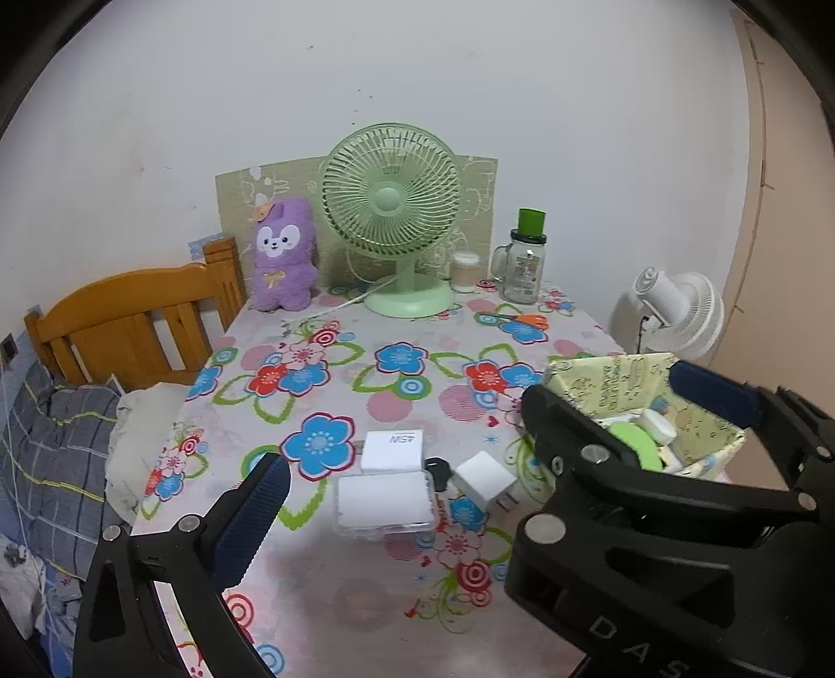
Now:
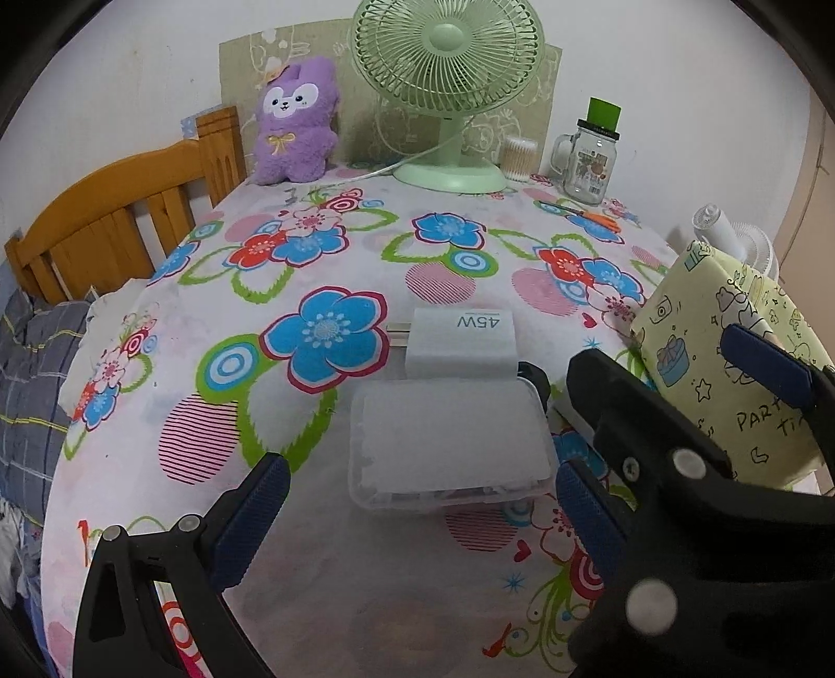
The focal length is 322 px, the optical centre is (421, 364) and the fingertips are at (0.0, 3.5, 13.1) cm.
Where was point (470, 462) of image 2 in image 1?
[390, 513]
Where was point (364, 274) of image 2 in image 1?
[341, 403]
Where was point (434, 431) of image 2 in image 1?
[373, 499]
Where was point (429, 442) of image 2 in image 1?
[371, 504]
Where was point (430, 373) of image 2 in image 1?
[375, 469]
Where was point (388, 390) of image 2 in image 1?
[352, 479]
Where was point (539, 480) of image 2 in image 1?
[429, 522]
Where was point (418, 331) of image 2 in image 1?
[368, 446]
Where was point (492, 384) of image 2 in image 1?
[406, 474]
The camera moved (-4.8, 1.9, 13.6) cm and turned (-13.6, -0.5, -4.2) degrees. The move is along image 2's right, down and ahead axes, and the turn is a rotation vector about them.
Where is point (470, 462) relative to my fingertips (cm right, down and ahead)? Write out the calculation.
Match in image 1: (390, 513)
Lens distortion: too large to triangulate
Estimated depth ≈ 11.8 cm
Right of the camera ≈ 1.9 cm
Down from the camera ≈ 3.8 cm
From the fingertips = (right, down, depth) - fingertips = (1.9, 3.8, 11.8) - (0.0, 3.5, 13.1) = (1.9, 0.3, -1.3) cm
Between the fingers? yes
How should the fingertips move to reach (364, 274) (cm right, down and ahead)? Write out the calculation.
Match in image 1: (341, 403)
Lens distortion: too large to triangulate
Estimated depth ≈ 24.0 cm
Right of the camera ≈ -4.4 cm
Down from the camera ≈ -7.0 cm
From the fingertips = (right, down, depth) - fingertips = (-4.4, -7.0, 24.0) - (0.0, 3.5, 13.1) = (-4.4, -10.5, 10.9) cm
Between the fingers? no
